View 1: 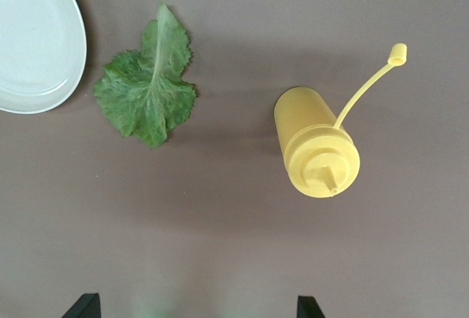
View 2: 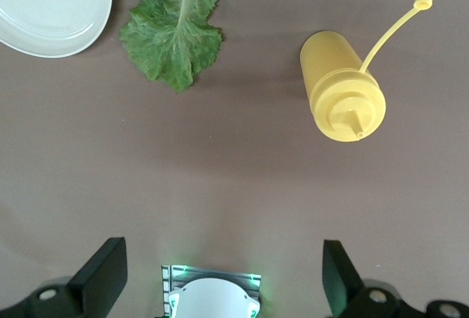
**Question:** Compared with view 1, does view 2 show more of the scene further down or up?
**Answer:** down

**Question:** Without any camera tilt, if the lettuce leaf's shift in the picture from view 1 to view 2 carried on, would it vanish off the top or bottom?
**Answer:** top

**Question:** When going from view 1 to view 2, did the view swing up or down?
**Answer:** down

